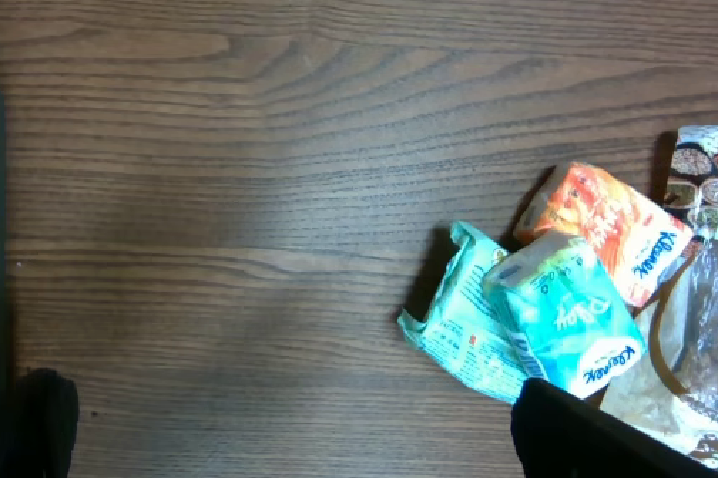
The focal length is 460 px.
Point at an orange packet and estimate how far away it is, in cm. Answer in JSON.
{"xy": [589, 205], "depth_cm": 25.1}
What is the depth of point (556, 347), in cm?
22.4
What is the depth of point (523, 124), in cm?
27.5
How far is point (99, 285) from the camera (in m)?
0.264
